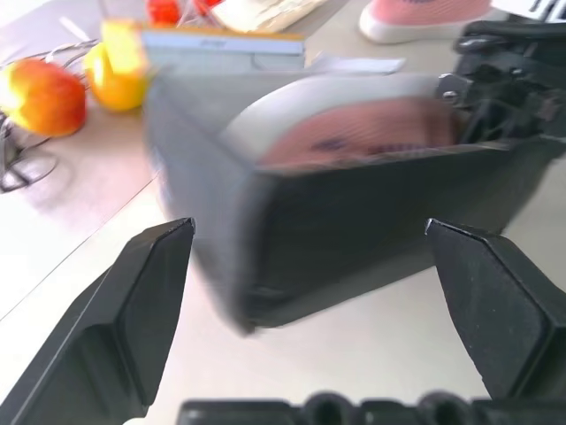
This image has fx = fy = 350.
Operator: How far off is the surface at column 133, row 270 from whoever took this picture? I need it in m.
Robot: 0.069 m
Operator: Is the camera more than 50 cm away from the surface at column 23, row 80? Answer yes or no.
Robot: No
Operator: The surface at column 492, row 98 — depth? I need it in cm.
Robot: 15.2 cm
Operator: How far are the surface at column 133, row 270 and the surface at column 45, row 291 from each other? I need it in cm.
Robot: 21.2 cm
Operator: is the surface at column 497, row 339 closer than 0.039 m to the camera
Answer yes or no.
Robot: No
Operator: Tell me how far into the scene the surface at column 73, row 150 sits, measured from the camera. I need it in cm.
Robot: 30.1 cm
